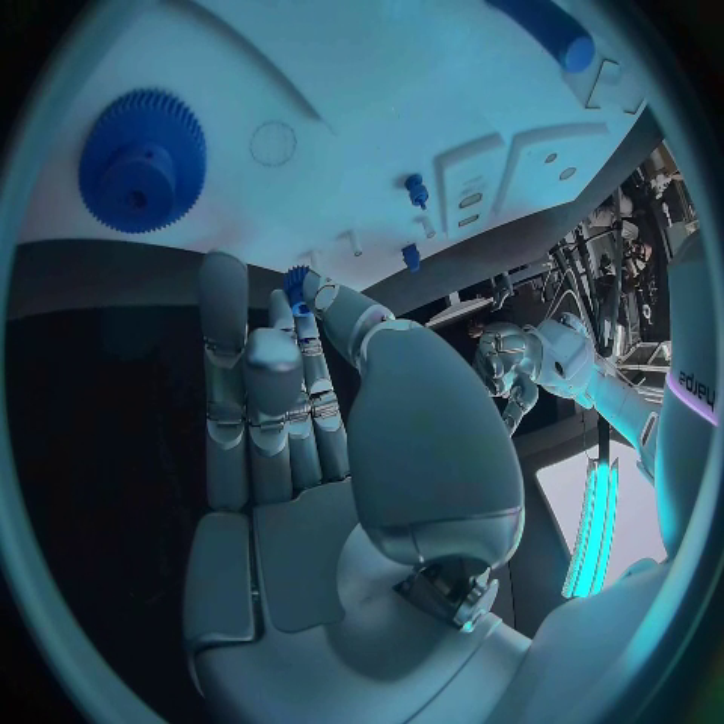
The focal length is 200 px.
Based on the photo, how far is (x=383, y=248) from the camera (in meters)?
0.215

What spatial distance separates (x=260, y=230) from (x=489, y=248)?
36.8 centimetres

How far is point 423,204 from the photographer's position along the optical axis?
126 millimetres

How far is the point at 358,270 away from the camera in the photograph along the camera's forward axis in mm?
252

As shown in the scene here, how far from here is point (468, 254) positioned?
1.012ft

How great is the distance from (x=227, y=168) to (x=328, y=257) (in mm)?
130

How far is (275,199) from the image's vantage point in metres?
0.106

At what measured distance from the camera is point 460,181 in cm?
12.3

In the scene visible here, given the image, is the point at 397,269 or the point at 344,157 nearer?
the point at 344,157

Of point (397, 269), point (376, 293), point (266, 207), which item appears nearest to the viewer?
point (266, 207)

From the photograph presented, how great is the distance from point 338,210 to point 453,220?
0.125 m

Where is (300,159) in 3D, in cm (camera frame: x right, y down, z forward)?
(-3.0, -8.8, 8.6)

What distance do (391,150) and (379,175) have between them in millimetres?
19

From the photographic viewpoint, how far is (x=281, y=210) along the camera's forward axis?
0.116m

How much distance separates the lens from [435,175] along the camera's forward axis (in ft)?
0.405

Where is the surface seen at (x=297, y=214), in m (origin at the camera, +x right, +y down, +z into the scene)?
(-0.042, -0.084, 0.126)

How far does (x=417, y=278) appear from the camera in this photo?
1.197 ft

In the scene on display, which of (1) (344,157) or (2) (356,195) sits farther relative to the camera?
(2) (356,195)

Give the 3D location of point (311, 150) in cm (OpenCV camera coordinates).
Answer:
(-2.4, -9.0, 8.3)

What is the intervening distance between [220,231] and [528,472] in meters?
2.700

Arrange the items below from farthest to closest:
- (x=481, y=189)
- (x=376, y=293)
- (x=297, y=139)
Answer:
(x=376, y=293) > (x=481, y=189) > (x=297, y=139)

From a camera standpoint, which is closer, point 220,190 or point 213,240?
point 220,190

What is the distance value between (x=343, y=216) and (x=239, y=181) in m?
0.084
